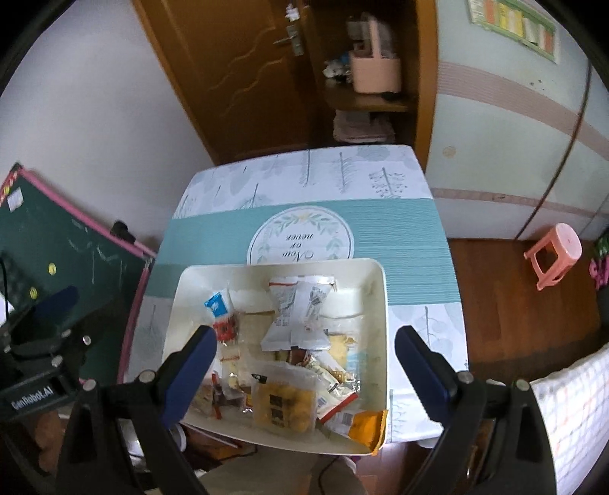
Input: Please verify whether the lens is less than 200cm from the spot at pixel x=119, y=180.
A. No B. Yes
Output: B
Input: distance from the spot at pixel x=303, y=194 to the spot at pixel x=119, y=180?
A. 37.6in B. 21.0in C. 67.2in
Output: A
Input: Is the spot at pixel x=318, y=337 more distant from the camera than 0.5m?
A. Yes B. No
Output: B
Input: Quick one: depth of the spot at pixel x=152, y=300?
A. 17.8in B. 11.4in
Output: A
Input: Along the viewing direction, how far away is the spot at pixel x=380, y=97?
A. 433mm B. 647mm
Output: B
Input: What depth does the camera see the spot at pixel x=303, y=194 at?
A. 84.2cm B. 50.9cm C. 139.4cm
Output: B
